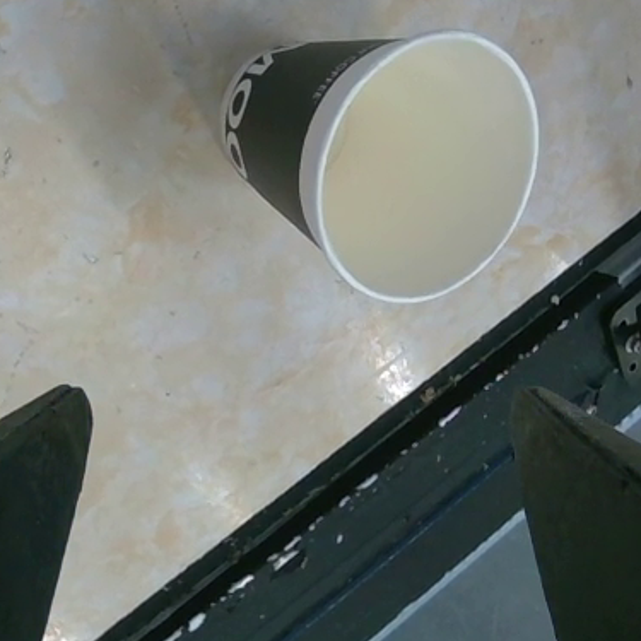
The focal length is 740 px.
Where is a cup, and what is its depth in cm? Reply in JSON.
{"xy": [378, 130], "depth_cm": 32.3}
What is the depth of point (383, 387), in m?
0.42
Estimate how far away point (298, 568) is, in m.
0.44
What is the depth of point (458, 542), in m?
0.49
